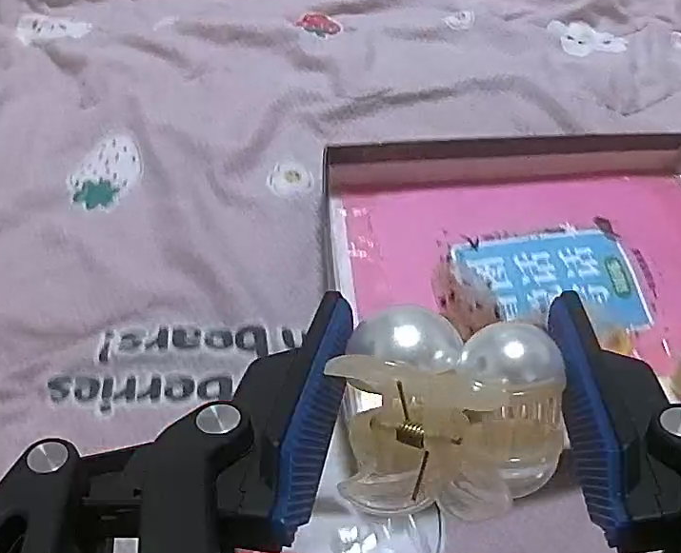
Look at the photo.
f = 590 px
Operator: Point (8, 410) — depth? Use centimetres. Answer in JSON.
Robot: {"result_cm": 30.5}
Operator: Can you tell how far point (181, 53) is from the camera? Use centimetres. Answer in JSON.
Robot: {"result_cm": 50.8}
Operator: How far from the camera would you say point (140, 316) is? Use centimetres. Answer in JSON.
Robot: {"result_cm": 34.5}
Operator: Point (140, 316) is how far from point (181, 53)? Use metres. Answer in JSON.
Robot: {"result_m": 0.282}
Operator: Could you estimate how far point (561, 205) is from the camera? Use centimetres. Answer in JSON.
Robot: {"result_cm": 41.1}
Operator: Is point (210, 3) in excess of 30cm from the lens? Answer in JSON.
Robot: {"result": true}
